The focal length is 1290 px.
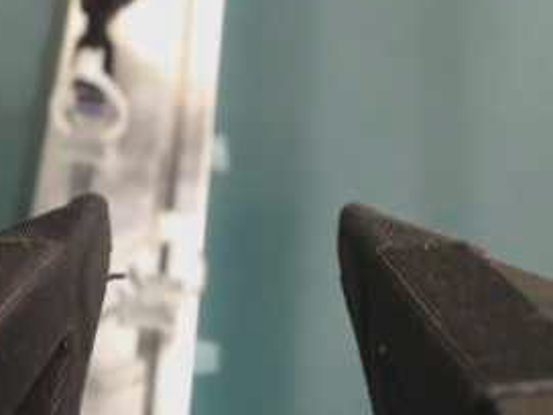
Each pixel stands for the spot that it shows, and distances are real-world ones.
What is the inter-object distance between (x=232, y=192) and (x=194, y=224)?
41 millimetres

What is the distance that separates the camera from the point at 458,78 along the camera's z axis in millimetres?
551

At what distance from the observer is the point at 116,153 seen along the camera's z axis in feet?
1.54

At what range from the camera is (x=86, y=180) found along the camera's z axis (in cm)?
46.0

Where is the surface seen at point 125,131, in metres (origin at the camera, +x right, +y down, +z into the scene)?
(-0.056, -0.028, 0.477)

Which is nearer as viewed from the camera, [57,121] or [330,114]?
[57,121]

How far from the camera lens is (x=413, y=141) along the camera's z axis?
0.53 metres

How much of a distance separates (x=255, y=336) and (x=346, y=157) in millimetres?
93

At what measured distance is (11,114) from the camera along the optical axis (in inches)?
19.76

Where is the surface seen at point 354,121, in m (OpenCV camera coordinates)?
(0.032, -0.035, 0.527)

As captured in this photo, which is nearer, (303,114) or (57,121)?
(57,121)

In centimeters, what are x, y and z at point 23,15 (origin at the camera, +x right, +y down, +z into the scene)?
(-10.5, -8.0, 53.4)

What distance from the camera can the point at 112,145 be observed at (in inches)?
18.30

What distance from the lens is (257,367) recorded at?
1.480 ft

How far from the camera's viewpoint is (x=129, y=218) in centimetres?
45.4

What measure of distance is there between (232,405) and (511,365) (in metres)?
0.35

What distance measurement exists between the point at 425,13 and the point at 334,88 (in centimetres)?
6.6

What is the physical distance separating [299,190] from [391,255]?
1.224ft

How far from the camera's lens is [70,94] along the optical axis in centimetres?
46.1

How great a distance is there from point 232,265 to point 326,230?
0.132 ft
